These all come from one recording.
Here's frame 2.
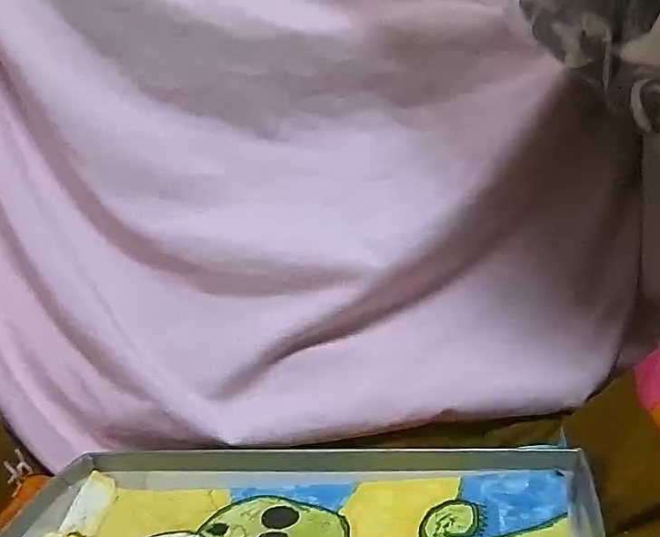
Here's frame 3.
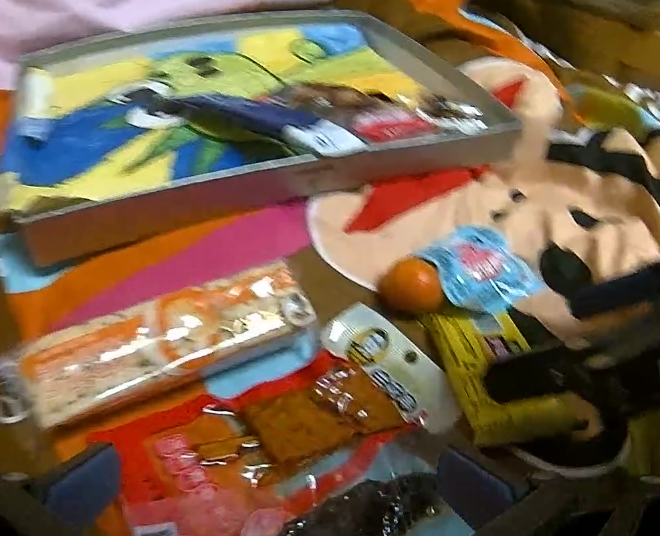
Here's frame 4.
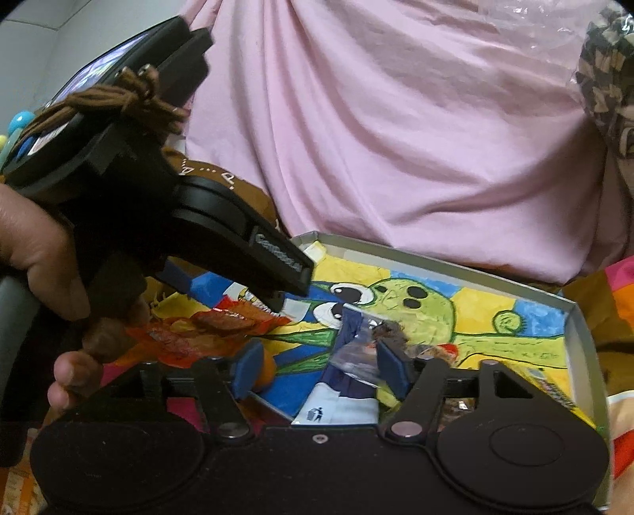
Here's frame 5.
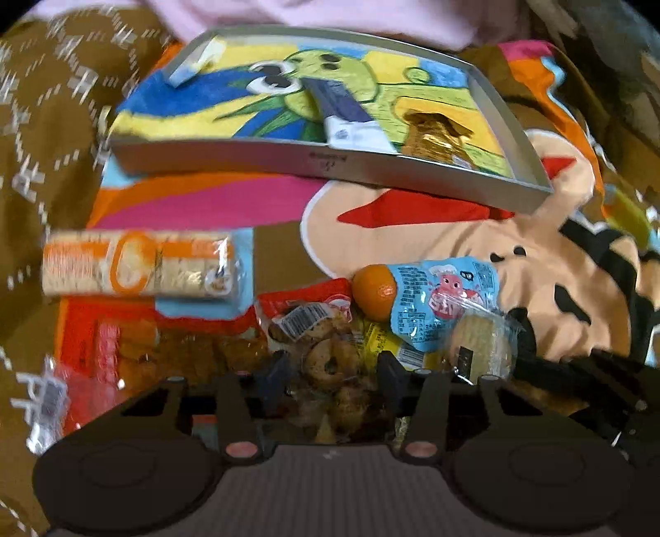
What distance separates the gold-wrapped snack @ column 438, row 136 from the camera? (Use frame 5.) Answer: 21.7 cm or so.
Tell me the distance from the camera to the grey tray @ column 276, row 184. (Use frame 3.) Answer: That's 27.9 cm.
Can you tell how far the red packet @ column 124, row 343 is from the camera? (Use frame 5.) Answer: The camera is 14.2 cm from the red packet @ column 124, row 343.
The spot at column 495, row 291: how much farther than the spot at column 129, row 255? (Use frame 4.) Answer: Depth difference is 18.7 cm.
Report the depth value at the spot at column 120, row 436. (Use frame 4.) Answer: About 4.2 cm from the camera.
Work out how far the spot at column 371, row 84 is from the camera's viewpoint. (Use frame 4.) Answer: It's 40.0 cm away.
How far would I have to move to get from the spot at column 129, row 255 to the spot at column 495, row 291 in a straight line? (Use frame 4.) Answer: Approximately 33.6 cm.
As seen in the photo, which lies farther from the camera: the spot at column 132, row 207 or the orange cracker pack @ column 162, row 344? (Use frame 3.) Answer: The spot at column 132, row 207 is farther.
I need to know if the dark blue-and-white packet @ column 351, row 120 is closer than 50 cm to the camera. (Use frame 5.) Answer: yes
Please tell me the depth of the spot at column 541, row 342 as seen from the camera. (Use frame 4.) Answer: Close to 22.8 cm.
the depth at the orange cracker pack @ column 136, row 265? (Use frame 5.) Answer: Depth: 13.3 cm.
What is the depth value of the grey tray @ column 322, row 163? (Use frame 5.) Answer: Looks like 18.8 cm.
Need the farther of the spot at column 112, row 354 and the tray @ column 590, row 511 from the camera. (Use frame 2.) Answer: Farther: the spot at column 112, row 354
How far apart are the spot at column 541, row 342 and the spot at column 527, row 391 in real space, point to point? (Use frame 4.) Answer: approx 23.4 cm
